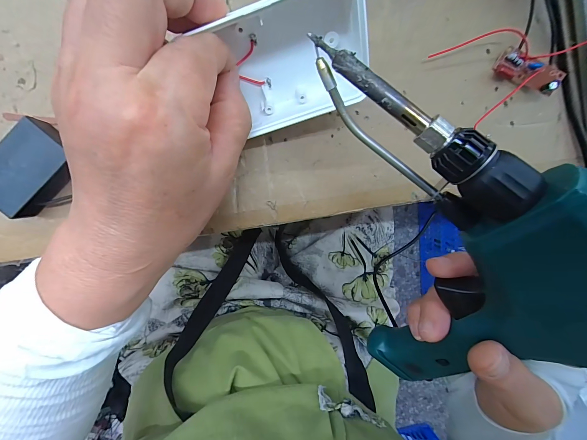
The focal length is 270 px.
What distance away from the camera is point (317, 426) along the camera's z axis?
7.92 inches

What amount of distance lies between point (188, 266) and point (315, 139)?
24.7 centimetres

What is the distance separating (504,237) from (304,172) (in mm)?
113

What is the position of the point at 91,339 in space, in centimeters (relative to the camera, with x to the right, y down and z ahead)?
(-9.8, 5.8, 13.1)

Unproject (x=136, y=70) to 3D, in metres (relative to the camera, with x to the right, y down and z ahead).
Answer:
(-0.053, -0.050, 0.090)

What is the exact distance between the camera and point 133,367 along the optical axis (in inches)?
11.43

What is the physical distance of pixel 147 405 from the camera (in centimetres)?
27.4

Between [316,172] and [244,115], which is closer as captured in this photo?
[244,115]

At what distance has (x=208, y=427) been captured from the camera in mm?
201

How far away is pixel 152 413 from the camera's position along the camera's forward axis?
0.878 ft

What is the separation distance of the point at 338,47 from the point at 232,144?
0.078 metres

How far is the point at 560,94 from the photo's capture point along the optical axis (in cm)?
20.0

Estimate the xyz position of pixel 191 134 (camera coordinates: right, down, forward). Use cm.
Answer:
(-3.7, -3.1, 9.7)

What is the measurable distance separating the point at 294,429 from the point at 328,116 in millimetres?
225

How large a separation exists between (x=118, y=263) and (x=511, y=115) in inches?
10.50

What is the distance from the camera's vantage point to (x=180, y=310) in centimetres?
34.2

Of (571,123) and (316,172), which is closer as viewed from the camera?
(316,172)

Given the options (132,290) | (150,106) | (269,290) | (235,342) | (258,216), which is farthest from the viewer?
(269,290)

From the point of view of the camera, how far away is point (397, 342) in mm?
194

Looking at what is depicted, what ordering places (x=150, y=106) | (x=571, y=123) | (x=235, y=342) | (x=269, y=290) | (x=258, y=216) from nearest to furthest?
1. (x=150, y=106)
2. (x=258, y=216)
3. (x=571, y=123)
4. (x=235, y=342)
5. (x=269, y=290)

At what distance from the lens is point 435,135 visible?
4.01 inches

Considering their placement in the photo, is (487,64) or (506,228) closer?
(506,228)

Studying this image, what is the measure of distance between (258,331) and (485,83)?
0.289 metres
